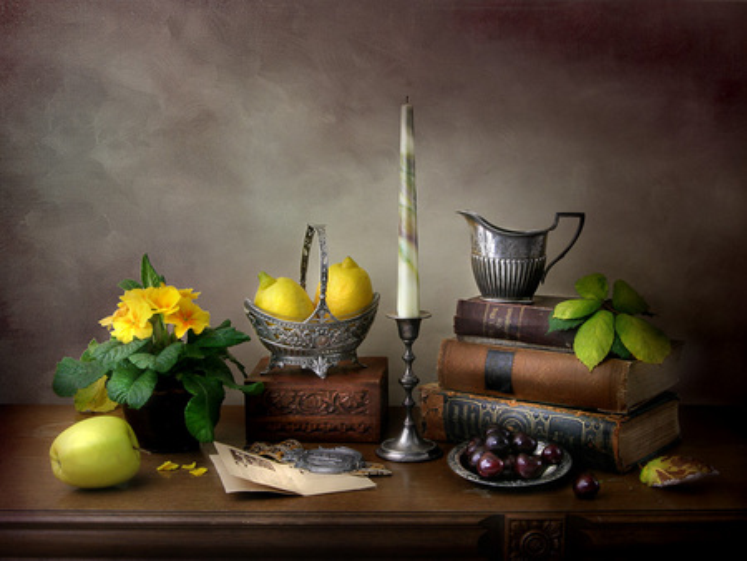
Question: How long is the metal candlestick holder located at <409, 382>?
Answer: I'd guess 0.5 feet.

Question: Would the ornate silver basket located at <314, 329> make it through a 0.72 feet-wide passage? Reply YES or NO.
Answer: YES.

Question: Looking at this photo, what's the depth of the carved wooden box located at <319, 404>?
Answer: About 4.2 feet from the camera.

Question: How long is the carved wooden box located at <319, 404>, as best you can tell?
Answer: 0.5 feet or so.

